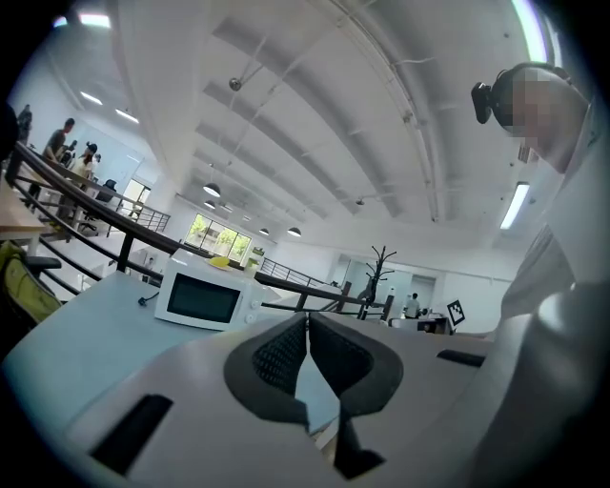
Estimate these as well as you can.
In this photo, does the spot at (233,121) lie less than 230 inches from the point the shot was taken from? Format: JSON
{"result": true}

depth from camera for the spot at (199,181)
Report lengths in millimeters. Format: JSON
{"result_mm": 5344}

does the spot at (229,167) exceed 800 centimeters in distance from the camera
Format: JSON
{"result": false}

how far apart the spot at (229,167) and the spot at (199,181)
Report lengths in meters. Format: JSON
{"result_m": 2.085}

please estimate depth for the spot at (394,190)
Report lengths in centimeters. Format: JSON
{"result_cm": 308.3}

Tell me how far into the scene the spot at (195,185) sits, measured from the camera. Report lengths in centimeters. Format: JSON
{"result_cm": 529.3}

